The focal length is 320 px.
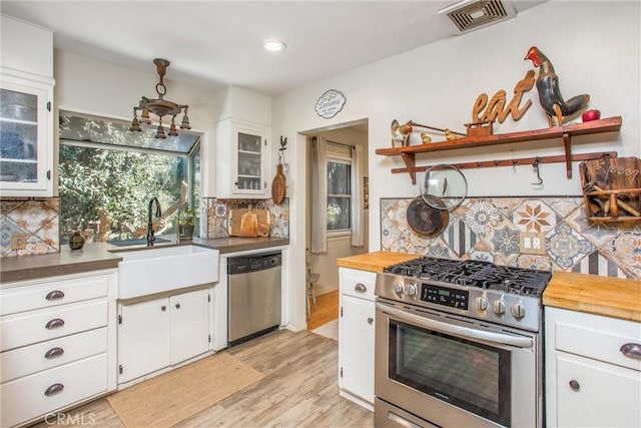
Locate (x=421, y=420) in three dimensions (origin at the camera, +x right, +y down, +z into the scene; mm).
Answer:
(536, 1098, 1688)

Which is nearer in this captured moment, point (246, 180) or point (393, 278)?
point (393, 278)

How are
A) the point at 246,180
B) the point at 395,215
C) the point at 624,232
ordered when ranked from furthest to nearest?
the point at 246,180 → the point at 395,215 → the point at 624,232

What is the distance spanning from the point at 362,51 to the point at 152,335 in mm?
2706

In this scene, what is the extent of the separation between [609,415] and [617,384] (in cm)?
14

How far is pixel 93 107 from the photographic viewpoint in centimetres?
260

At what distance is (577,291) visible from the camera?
1407mm

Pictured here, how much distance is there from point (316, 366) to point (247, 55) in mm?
2572

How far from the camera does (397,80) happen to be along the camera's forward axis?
2516 mm

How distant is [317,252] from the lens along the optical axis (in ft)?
15.0

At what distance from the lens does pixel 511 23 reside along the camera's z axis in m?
1.98

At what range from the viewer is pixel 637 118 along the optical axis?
1.61 m

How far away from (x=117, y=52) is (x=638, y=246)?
359 cm

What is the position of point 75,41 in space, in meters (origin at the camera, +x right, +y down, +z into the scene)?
(-1.78, -1.25, 2.31)

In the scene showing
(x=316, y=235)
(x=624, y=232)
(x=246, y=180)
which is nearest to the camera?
(x=624, y=232)

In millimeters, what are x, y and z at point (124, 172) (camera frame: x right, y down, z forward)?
(-1952, -409, 3160)

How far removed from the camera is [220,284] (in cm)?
285

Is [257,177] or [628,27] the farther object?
[257,177]

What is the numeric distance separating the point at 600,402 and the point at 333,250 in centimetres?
375

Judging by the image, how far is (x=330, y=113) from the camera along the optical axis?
2965 mm

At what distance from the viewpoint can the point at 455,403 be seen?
1.56 m

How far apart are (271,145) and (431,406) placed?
9.23 feet

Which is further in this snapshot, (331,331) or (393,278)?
(331,331)
